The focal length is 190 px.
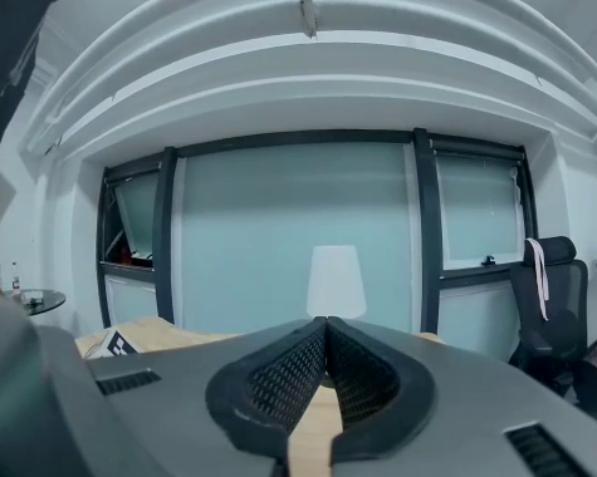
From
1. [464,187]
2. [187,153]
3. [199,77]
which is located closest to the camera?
[199,77]

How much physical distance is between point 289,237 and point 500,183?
4.581 ft

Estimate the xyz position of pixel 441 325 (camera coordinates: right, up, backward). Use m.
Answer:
(0.823, -0.537, -0.881)

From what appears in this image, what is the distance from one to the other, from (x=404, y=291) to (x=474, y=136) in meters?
1.034

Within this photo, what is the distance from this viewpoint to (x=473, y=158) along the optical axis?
0.815 m

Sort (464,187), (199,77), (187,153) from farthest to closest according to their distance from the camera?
(187,153) → (464,187) → (199,77)

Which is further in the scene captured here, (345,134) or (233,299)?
(233,299)

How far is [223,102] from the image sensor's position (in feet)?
2.536

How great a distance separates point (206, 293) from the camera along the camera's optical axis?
114.1cm

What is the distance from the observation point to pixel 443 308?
0.881 metres

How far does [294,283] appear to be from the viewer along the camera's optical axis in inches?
40.83

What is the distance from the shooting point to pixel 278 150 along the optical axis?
3.446 ft

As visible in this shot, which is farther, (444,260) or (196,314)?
(196,314)

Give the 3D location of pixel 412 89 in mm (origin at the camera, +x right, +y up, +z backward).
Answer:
(496, 671, -608)

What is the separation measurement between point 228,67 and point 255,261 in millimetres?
1022

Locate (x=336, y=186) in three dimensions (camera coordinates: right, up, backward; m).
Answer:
(0.203, 0.285, -0.993)

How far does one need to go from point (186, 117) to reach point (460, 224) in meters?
1.615

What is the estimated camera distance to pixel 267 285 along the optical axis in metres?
1.066

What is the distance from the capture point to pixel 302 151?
40.36 inches

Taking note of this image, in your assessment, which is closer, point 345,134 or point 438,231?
point 438,231

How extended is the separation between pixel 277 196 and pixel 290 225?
183mm

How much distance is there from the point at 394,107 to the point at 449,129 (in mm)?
409

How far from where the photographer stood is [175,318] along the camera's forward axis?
3.910 ft
